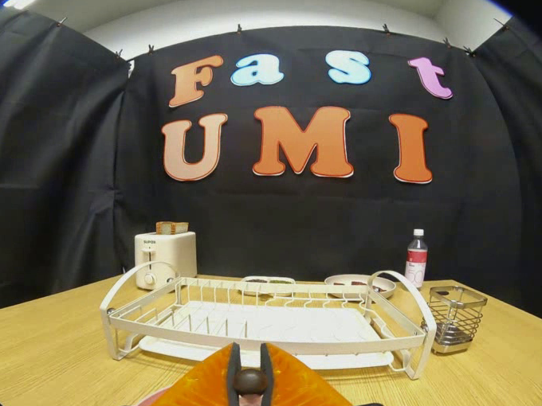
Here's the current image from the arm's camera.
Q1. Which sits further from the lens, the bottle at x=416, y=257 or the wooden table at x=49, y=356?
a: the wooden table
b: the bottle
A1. b

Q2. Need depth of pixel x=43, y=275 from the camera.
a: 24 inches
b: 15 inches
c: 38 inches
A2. a

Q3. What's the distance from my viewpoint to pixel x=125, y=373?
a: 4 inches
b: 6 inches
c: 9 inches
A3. c

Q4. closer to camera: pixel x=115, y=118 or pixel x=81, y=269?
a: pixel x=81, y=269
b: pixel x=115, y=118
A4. a

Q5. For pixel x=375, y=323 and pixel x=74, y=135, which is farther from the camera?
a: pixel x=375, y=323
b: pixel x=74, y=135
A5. b

